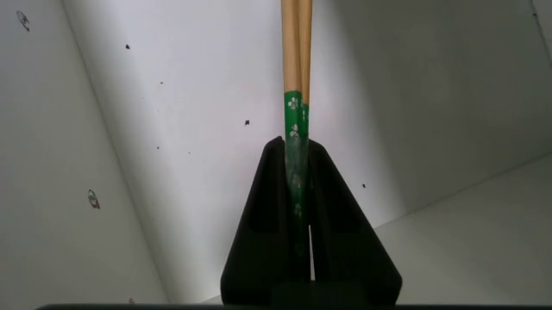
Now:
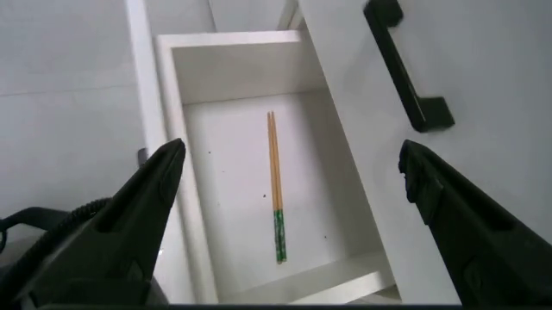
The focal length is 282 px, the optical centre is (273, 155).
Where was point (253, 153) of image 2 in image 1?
[221, 48]
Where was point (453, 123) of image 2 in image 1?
out of view
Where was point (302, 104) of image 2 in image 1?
out of view
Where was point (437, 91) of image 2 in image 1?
out of view
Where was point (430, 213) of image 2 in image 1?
on the gripper
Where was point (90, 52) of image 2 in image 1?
out of view
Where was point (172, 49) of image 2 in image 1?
out of view
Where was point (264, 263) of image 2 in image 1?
hidden
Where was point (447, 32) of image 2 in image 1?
out of view
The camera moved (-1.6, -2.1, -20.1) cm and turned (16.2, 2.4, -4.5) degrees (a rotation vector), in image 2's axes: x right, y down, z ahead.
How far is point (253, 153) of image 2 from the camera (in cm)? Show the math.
Match in image 1: (221, 48)
Lens distortion: small
Without the rotation = (221, 48) rotated by (-16.2, -2.4, 4.5) degrees = (217, 128)
Disparity in x = 217 − 253 = -36 px
Pixels from centre = 217 − 273 = -56 px
Depth = (focal length × move right − pixels from centre × move ahead) / disparity = (282 × (-1.6) − (-56) × (-20.1)) / (-36) = (-451.2 − 1125.6) / (-36) = -1576.8 / (-36) = 43.8 cm
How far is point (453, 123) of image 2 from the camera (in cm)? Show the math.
Match in image 1: out of view, so can't triangulate
Estimated depth ≈ 17.3 cm
